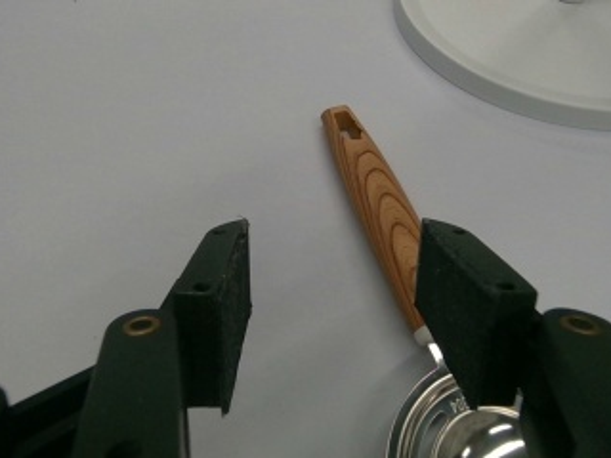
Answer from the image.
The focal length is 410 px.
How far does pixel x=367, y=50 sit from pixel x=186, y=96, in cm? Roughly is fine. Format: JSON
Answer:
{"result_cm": 11}
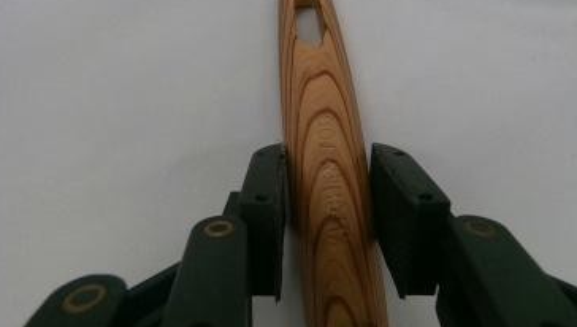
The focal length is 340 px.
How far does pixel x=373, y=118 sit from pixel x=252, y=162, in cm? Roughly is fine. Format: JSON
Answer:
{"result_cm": 5}
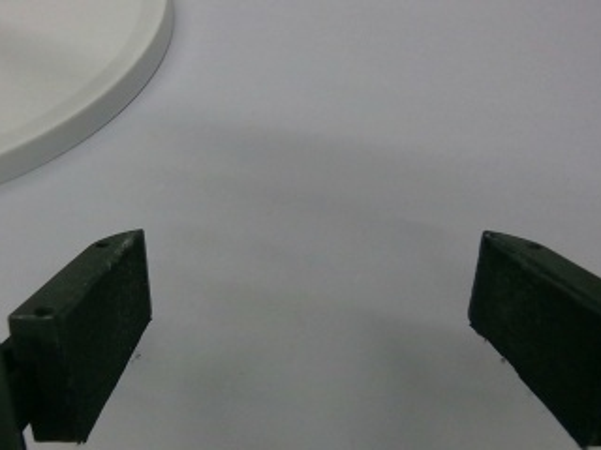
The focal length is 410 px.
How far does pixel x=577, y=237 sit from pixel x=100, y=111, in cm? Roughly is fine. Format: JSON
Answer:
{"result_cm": 17}
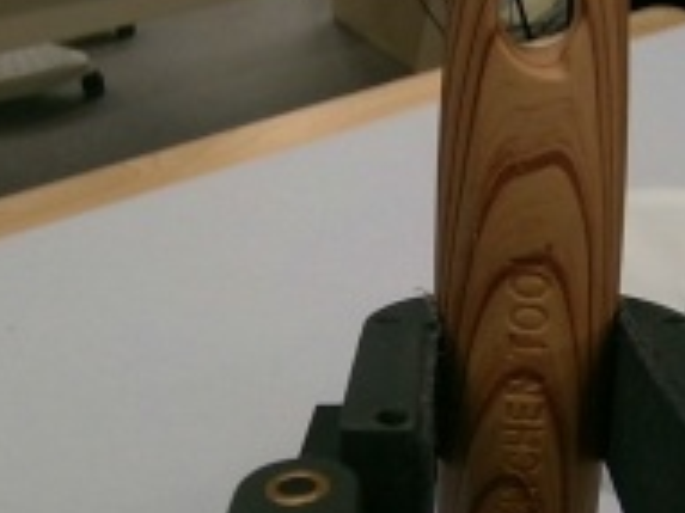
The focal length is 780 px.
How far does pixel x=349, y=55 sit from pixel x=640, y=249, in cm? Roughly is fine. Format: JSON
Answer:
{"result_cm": 174}
